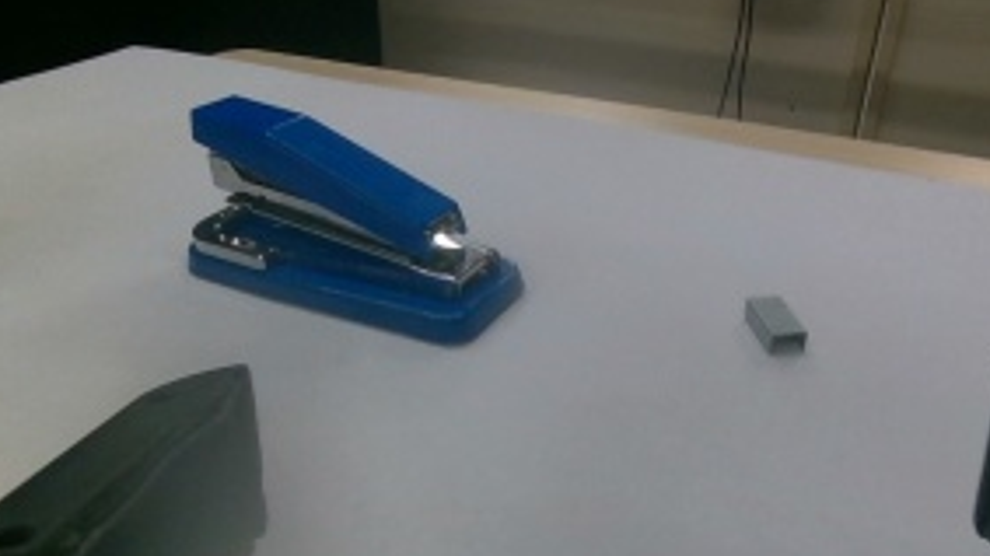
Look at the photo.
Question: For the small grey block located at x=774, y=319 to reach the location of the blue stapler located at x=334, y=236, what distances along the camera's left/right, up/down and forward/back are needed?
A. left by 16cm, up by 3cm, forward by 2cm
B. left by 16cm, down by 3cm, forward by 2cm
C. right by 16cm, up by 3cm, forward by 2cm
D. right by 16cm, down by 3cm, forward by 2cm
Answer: A. left by 16cm, up by 3cm, forward by 2cm

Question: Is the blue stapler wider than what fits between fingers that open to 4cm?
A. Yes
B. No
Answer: A. Yes

